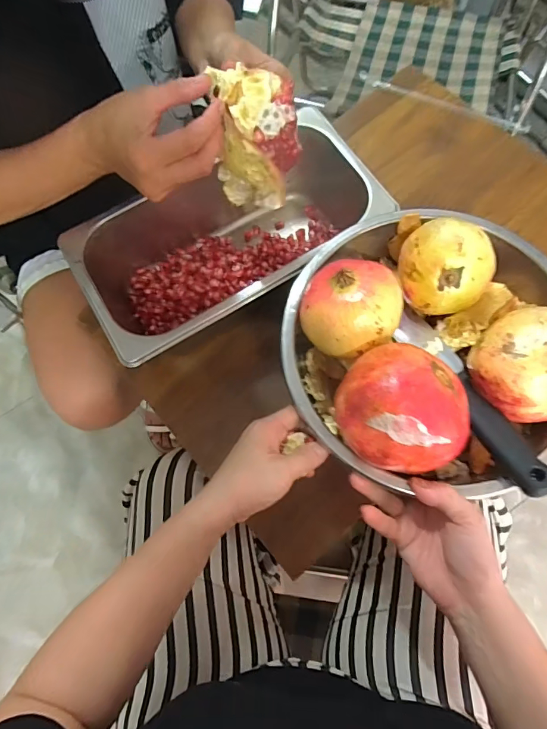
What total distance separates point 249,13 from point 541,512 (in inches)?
40.62

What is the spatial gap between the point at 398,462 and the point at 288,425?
3.87 inches

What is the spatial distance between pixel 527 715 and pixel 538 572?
643 millimetres

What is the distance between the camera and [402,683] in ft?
1.33

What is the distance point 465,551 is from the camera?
31.1 cm

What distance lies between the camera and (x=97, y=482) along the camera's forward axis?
0.91 meters

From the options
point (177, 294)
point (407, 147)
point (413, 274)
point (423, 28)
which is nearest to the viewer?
point (413, 274)

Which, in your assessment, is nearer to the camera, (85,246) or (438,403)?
(438,403)

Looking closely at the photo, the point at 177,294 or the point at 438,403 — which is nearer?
the point at 438,403

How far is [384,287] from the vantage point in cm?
36.0

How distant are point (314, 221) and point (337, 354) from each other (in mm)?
248

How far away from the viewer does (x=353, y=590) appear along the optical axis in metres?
0.47

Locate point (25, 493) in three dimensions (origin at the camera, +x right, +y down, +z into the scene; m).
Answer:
(-0.565, 0.295, 0.943)

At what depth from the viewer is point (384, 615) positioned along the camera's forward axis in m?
0.43

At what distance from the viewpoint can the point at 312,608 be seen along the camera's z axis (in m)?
0.54

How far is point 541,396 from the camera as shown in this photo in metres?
0.34

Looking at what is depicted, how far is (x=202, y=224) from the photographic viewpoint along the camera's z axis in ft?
1.79

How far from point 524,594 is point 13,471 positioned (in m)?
1.10

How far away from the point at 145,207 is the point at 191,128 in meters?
0.22

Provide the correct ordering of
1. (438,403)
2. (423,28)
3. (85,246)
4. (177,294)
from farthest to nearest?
1. (423,28)
2. (177,294)
3. (85,246)
4. (438,403)

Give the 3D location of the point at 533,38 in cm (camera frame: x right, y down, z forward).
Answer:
(52.0, -65.3, 86.7)

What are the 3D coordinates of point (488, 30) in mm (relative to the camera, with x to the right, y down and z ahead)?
(446, -693, 898)

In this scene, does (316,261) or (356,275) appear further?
(316,261)
